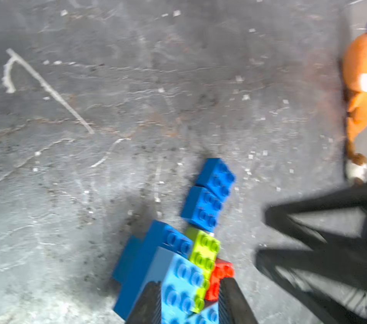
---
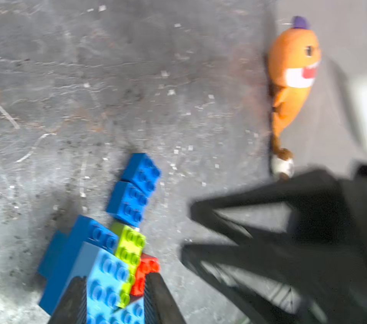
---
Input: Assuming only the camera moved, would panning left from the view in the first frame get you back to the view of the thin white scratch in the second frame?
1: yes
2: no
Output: 2
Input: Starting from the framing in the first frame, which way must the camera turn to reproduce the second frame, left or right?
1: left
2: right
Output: 2
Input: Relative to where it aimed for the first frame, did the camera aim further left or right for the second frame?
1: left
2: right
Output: 2
